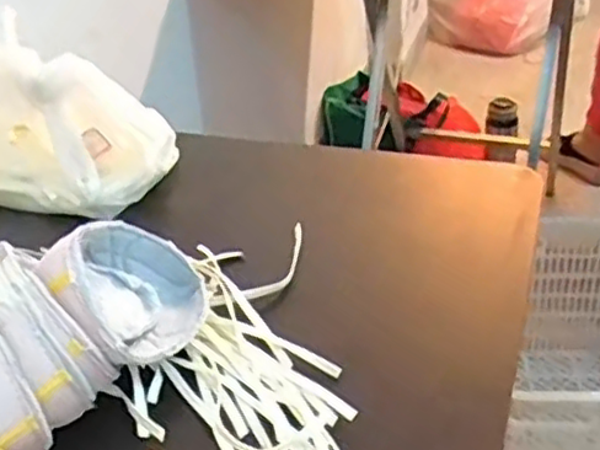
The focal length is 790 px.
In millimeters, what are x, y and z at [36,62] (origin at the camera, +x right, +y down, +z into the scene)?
(-247, -153, 733)

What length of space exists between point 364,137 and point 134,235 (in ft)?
4.78

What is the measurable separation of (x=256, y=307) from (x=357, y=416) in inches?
5.03

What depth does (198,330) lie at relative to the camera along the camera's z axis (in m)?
0.54

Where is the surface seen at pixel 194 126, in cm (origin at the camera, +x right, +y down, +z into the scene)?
(-18.7, -17.6, 140.0)

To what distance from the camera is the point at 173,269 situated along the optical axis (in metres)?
0.58

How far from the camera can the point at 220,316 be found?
0.56 metres

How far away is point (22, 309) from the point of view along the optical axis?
45.2cm

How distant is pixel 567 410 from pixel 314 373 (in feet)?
2.22

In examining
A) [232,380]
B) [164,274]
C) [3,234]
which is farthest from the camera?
[3,234]

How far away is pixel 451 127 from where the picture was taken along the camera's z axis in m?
2.07

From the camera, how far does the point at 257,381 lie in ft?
1.69

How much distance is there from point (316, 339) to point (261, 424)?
0.244ft

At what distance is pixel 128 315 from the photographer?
0.54 metres

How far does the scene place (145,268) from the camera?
573 mm

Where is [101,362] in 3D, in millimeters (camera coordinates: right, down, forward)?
(-121, 84, 478)

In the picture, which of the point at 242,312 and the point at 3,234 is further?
the point at 3,234

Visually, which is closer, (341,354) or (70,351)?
(70,351)

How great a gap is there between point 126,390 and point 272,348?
10.0 centimetres

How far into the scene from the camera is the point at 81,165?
0.69m

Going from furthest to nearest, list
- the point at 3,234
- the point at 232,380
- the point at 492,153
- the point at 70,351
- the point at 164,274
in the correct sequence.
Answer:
the point at 492,153, the point at 3,234, the point at 164,274, the point at 232,380, the point at 70,351

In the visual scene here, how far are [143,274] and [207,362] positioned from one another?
0.286ft

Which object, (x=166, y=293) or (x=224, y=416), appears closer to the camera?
(x=224, y=416)
